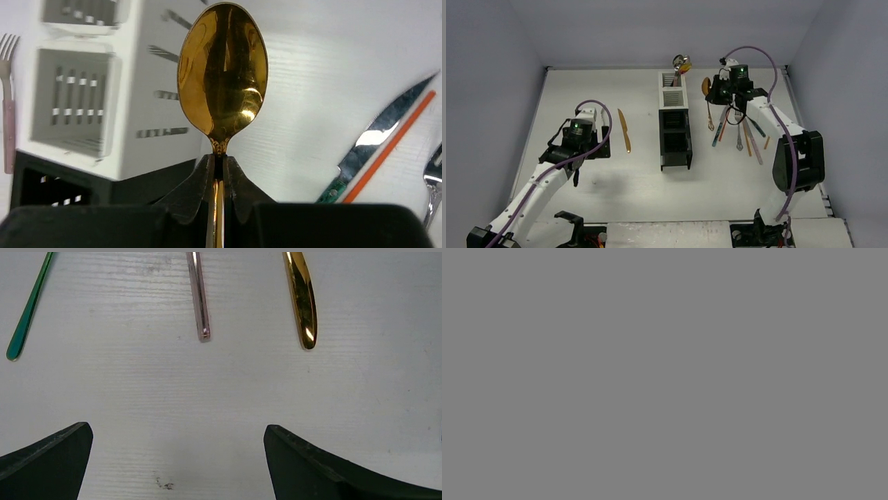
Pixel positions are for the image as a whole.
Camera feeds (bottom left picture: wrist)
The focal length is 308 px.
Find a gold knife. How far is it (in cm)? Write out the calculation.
Pixel: (298, 281)
Opposite edges: (288, 277), (308, 273)
Size in pixels = √((308 - 288)² + (277 - 273)²) = 20 px
Physical size ≈ 1.7 cm
Distance = focal length · physical size / size in pixels = 308 · 1.7 / 20 = 26.2 cm
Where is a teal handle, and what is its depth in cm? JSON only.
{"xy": [35, 297], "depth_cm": 25.2}
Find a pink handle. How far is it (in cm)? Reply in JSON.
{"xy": [196, 273], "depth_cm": 24.8}
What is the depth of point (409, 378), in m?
0.257
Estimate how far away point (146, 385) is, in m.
0.259
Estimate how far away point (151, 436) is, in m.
0.264
